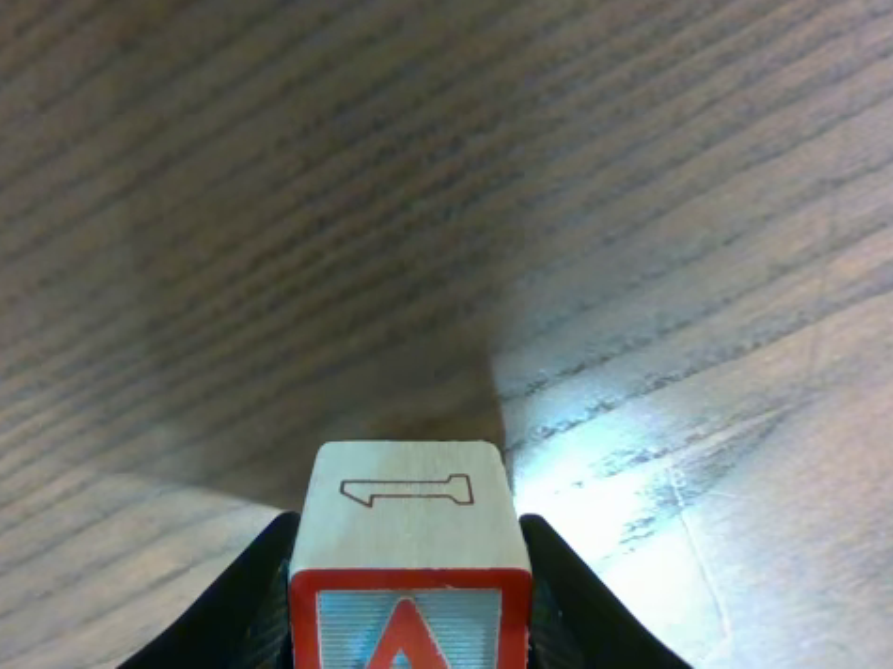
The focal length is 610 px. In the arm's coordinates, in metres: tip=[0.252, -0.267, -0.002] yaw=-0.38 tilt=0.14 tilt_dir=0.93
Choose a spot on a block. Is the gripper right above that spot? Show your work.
Block: at (410, 510)
Spot straight below the gripper: (399, 547)
Offset right in the image ≈ 0.001 m
Offset up in the image ≈ 0.012 m
Image right, in the arm's axes = (cos(yaw), sin(yaw)) = (cos(-0.38), sin(-0.38)) = (0.929, -0.371)
Image up, in the arm's axes = (-sin(yaw), cos(yaw)) = (0.371, 0.929)
Move = offset right · image right + offset up · image up = 0.001 · (0.929, -0.371) + 0.012 · (0.371, 0.929) = (0.005, 0.011) m
Target = tip + move = (0.252, -0.267) + (0.005, 0.011) = (0.257, -0.256) m
Distance to move = √(0.005² + 0.011²) = 0.012 m
Lined up (within 0.02 m)? 0.012 < 0.02, so yes
